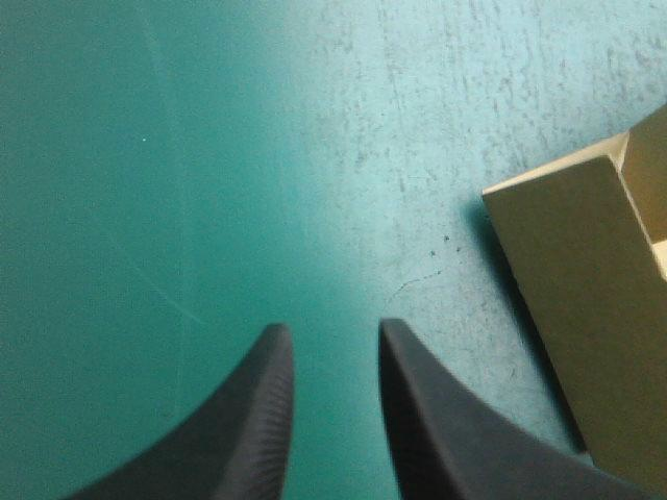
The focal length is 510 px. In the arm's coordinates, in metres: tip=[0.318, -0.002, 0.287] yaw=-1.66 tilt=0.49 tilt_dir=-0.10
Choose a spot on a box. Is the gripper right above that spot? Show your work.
Box: pixel (594, 302)
Where the gripper would land: (331, 312)
Error right in the picture ≈ 0.139 m
Error up in the picture ≈ 0.005 m
Picture right, in the arm's axes = (cos(yaw), sin(yaw)) = (cos(-1.66), sin(-1.66)) = (-0.089, -0.996)
Picture up, in the arm's axes = (-sin(yaw), cos(yaw)) = (0.996, -0.089)
Move = error right × picture right + error up × picture up = 0.139 × (-0.089, -0.996) + 0.005 × (0.996, -0.089) = (-0.007, -0.139) m
Goal = tip + move = (0.318, -0.002) + (-0.007, -0.139) = (0.311, -0.141) m
Length of the move = √((-0.007)² + (-0.139)²) = 0.139 m
Lined up (within 0.02 m)? 0.139 ≥ 0.02, so no
